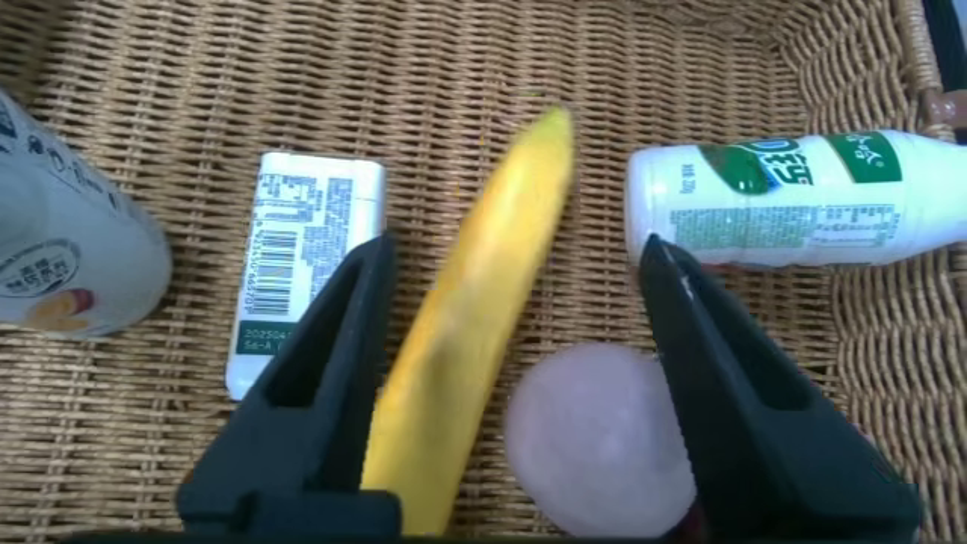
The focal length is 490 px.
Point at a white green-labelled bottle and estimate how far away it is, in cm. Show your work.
Location: (800, 197)
Edge pixels: (794, 140), (798, 264)
Size in pixels = √((798 − 794)² + (264 − 140)²) = 124 px
Physical size ≈ 4.7 cm
Depth = focal length × physical size / size in pixels = 490 × 4.7 / 124 = 18.6 cm
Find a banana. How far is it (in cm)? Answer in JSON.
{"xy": [470, 316], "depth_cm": 17.4}
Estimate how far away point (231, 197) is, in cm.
20.0
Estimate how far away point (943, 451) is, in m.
0.192
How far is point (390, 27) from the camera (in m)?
0.234
